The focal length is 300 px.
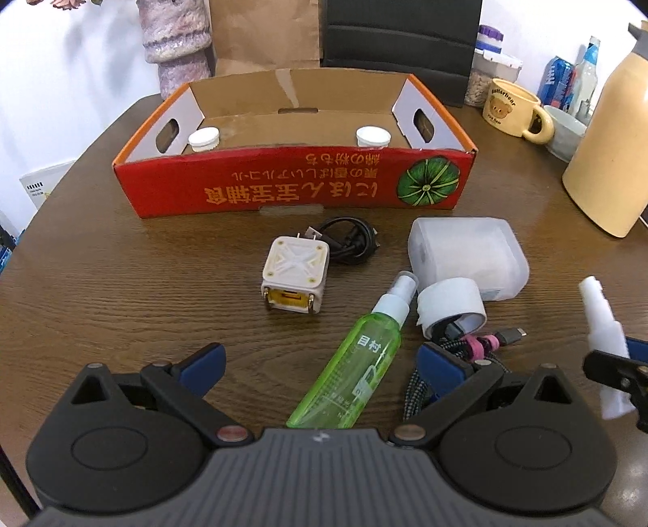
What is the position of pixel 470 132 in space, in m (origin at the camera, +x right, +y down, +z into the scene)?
(0.231, -0.215, 0.395)

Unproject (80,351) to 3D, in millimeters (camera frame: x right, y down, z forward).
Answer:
(-202, 67, 186)

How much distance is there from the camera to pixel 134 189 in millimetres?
238

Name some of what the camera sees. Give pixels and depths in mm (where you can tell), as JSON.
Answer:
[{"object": "braided cable", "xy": [457, 348]}, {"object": "cream adapter", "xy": [296, 275], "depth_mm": 193}, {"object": "black cord", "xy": [348, 238]}, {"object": "table", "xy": [122, 283], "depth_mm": 227}, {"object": "frosted plastic case", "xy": [465, 251], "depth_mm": 200}, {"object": "red cardboard box", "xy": [291, 187], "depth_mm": 252}]

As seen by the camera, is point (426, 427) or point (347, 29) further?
point (347, 29)

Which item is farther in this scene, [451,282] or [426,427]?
[451,282]

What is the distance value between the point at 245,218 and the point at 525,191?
1.108ft

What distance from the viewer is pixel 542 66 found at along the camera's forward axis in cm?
42.9

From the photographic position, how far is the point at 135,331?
7.91 inches

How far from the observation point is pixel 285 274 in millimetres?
194

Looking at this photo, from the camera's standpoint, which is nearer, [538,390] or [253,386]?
[538,390]

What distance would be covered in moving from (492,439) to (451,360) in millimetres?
58

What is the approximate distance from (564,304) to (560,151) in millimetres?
337

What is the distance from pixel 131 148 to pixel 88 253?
4.64 inches

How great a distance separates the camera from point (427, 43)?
0.38 meters

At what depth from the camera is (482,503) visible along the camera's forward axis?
36mm

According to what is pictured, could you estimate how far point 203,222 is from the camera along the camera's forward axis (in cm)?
26.8

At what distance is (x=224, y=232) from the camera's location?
261 millimetres
